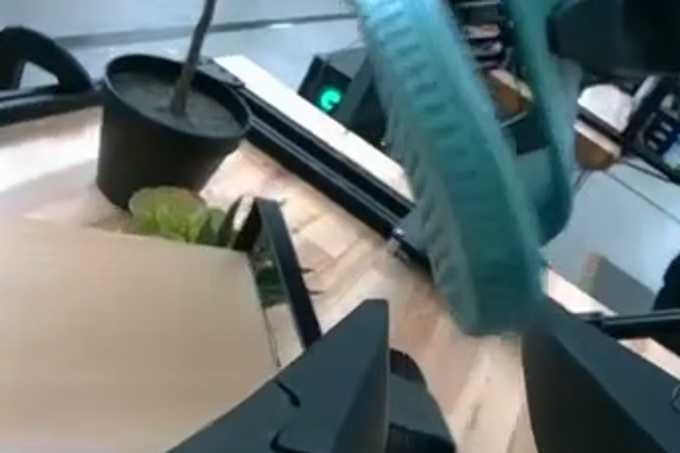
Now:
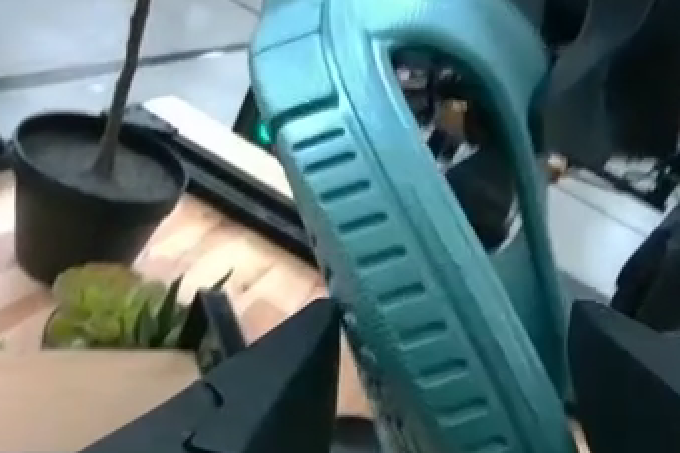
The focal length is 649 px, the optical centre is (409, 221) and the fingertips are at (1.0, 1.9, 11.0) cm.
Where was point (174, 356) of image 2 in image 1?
[231, 254]
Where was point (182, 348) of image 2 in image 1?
[237, 249]
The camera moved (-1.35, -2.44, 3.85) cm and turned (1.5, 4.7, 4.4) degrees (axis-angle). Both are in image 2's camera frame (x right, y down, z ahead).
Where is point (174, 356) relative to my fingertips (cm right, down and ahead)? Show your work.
Match in image 1: (231, 254)
Lens distortion: small
Corrected for the turn = (231, 254) rotated by (-1.5, -4.7, -4.4) degrees = (176, 288)
Disparity in y = 288 - 356 = -68 px
Pixels from centre = 288 - 221 = 67 px
Depth = (focal length · move down - pixels from centre · move ahead) / disparity = (649 · (-2.44) - 67 · 3.85) / (-68) = (-1583.56 - 257.95) / (-68) = -1841.51 / (-68) = 27.1 cm
Right of the camera = (x - centre x) · depth / focal length = (174 - 409) · 27.1 / 649 = -9.8 cm
Down from the camera = (y - centre y) · depth / focal length = (356 - 221) · 27.1 / 649 = 5.6 cm
From the fingertips = (right, down, depth) - fingertips = (-9.8, 5.6, 27.1) - (1.0, 1.9, 11.0) = (-10.8, 3.7, 16.1) cm
Would closing now pinch that exact spot? no
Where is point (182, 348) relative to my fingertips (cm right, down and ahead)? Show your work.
Match in image 1: (237, 249)
Lens distortion: small
Corrected for the turn = (237, 249) rotated by (-1.5, -4.7, -4.4) degrees = (182, 283)
Disparity in y = 283 - 348 = -65 px
Pixels from centre = 283 - 221 = 62 px
Depth = (focal length · move down - pixels from centre · move ahead) / disparity = (649 · (-2.44) - 62 · 3.85) / (-65) = (-1583.56 - 238.7) / (-65) = -1822.26 / (-65) = 28.0 cm
Right of the camera = (x - centre x) · depth / focal length = (182 - 409) · 28.0 / 649 = -9.8 cm
Down from the camera = (y - centre y) · depth / focal length = (348 - 221) · 28.0 / 649 = 5.5 cm
From the fingertips = (right, down, depth) - fingertips = (-9.8, 5.5, 28.0) - (1.0, 1.9, 11.0) = (-10.8, 3.6, 17.0) cm
Would closing now pinch that exact spot? no
